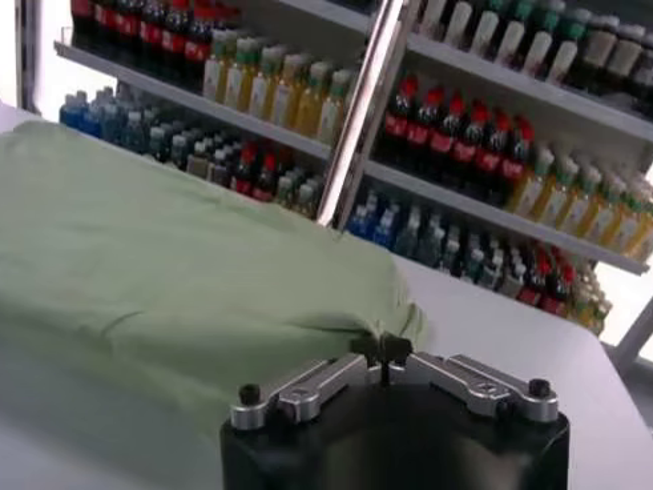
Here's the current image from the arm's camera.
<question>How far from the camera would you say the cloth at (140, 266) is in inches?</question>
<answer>16.8 inches</answer>
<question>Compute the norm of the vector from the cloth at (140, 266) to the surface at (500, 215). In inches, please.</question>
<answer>41.1 inches</answer>
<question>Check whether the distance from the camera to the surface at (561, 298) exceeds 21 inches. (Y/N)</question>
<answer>Y</answer>
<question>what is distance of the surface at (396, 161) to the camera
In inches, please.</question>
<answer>50.3 inches</answer>
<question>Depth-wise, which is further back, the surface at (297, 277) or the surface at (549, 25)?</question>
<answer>the surface at (549, 25)</answer>
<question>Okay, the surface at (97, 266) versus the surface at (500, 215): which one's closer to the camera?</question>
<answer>the surface at (97, 266)</answer>
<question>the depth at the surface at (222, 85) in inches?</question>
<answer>51.4 inches</answer>
